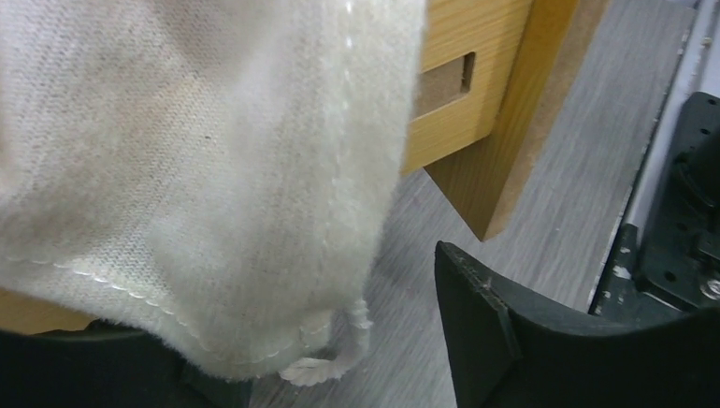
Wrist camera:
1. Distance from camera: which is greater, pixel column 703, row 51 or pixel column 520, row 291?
Pixel column 703, row 51
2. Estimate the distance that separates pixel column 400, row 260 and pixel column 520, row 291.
Approx. 13.5 cm
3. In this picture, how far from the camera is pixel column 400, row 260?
Approx. 22.9 cm
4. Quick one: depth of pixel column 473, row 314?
Approx. 9.8 cm
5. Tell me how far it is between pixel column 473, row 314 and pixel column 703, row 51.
Approx. 43.9 cm
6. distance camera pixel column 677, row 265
Approx. 22.9 cm
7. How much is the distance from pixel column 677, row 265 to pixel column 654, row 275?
Approx. 1.8 cm
